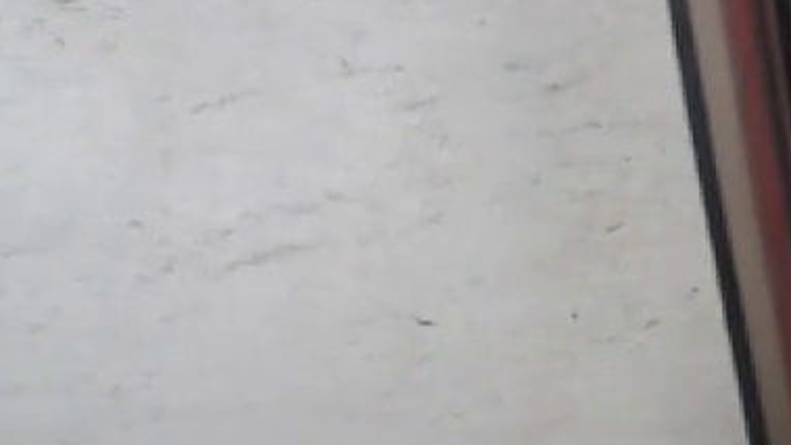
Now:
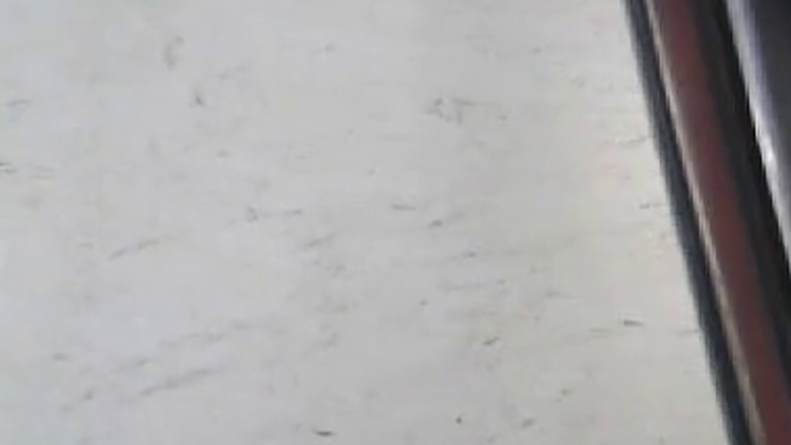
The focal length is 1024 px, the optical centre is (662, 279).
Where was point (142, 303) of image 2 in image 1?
[226, 167]
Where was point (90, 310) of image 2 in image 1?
[170, 171]
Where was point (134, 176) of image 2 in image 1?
[216, 19]
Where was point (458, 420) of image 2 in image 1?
[573, 316]
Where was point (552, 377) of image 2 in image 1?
[681, 271]
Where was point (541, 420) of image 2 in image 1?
[667, 321]
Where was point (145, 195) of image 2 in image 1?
[228, 42]
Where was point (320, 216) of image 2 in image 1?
[423, 73]
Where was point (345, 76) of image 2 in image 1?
out of view
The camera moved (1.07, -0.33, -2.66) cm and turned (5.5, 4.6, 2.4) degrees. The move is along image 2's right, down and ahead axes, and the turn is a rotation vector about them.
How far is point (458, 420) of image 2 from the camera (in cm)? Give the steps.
Match in image 1: (573, 316)
Lens distortion: small
Without the rotation = (573, 316) rotated by (-5.5, -4.6, -2.4) degrees = (492, 422)
Parallax in x = 492 - 458 = 34 px
Pixels from centre = 492 - 662 = -170 px
Depth = (focal length * move right - pixels from centre * move ahead) / parallax = (1024 * 1.07 - (-170) * (-2.66)) / 34 = (1095.68 - 452.2) / 34 = 643.48 / 34 = 18.9 cm
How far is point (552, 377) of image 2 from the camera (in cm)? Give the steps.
Match in image 1: (681, 271)
Lens distortion: small
Without the rotation = (681, 271) rotated by (-5.5, -4.6, -2.4) degrees = (600, 371)
Parallax in x = 600 - 552 = 48 px
Pixels from centre = 600 - 662 = -62 px
Depth = (focal length * move right - pixels from centre * move ahead) / parallax = (1024 * 1.07 - (-62) * (-2.66)) / 48 = (1095.68 - 164.92) / 48 = 930.76 / 48 = 19.4 cm
